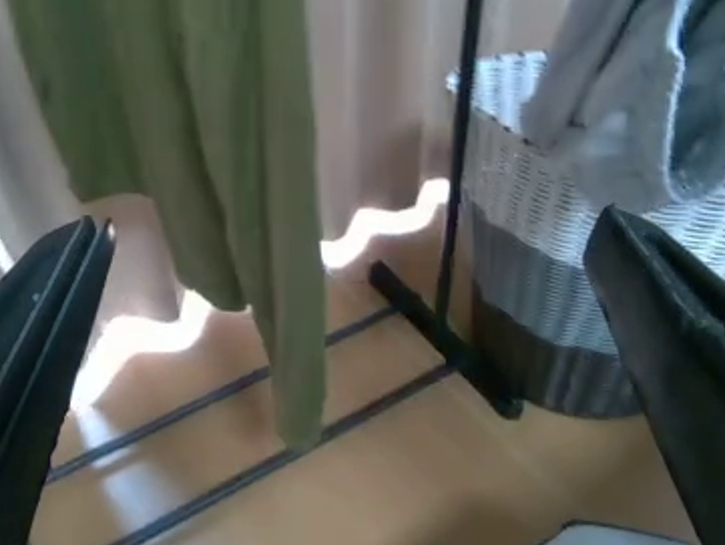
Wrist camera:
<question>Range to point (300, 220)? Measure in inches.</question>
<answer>19.5</answer>
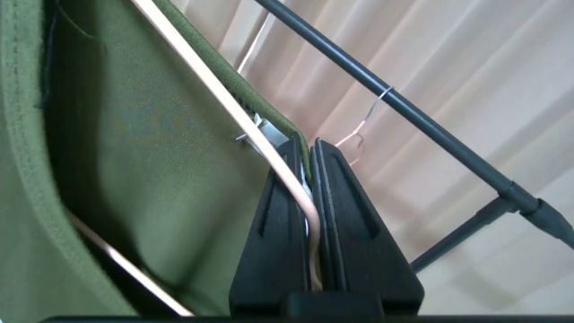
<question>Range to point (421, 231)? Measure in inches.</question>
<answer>31.4</answer>
